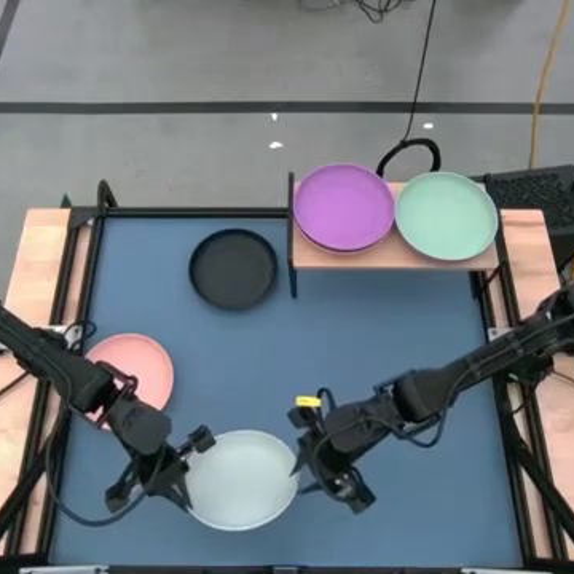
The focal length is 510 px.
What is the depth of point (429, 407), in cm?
68.8
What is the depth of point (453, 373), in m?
0.687
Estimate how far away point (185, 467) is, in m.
0.776
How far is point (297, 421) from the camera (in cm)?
77.7
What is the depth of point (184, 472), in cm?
76.4
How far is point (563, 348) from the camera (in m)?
0.661
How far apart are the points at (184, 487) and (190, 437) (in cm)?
7.4
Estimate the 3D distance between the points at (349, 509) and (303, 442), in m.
0.115
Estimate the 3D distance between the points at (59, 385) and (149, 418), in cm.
13.7
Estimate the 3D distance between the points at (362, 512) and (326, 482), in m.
0.065
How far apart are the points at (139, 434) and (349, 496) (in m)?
0.310
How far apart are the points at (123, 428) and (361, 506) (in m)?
0.348
